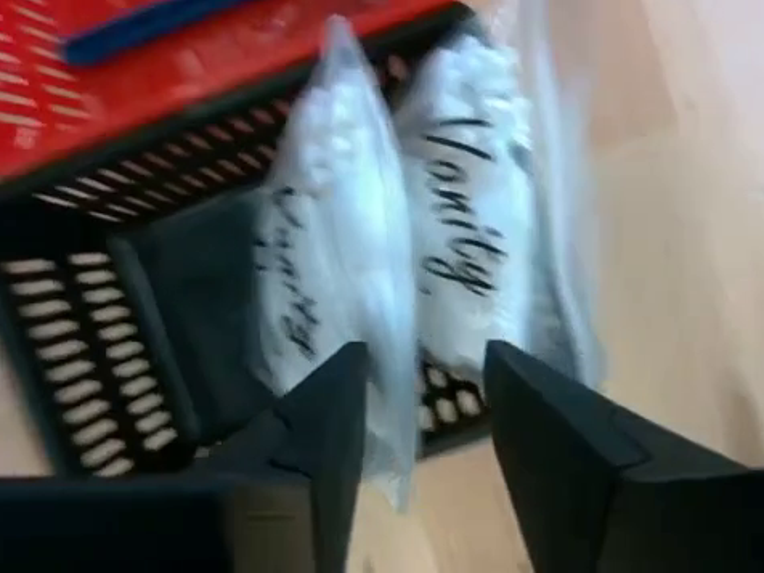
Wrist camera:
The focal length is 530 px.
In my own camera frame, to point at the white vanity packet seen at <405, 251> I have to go up.
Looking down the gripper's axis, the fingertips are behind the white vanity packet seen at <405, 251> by 0.4 in.
